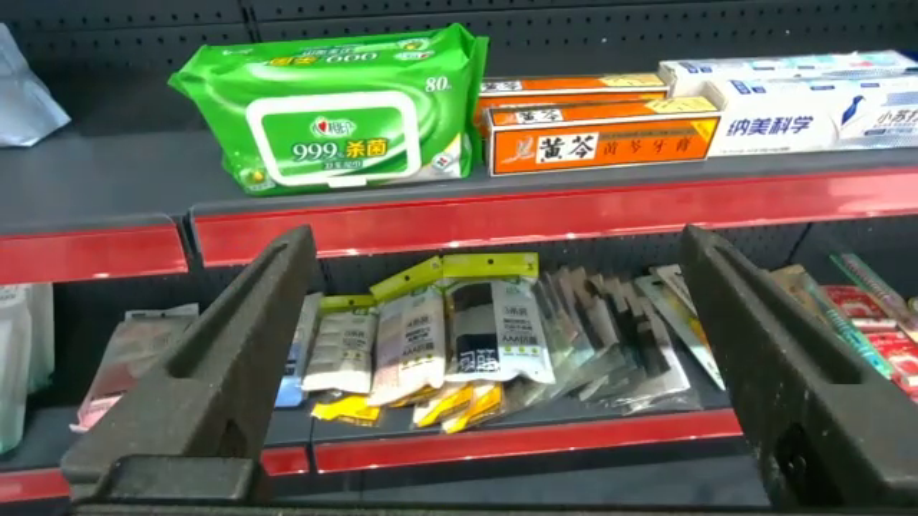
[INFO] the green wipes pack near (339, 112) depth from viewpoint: 0.33 meters
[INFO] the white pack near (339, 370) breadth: 0.09 meters
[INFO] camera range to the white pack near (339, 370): 0.69 meters
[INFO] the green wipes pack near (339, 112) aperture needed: 0.11 meters
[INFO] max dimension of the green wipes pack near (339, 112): 0.20 meters
